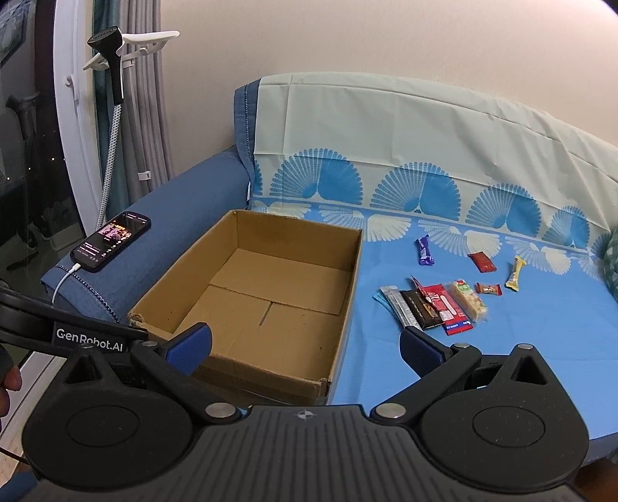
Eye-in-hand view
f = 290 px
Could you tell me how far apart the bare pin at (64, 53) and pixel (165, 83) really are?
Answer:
bare pin not visible
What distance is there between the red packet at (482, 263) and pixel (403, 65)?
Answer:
62.7 centimeters
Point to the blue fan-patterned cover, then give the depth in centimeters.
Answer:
(515, 328), 47.2 centimeters
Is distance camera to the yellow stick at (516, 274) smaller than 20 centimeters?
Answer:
no
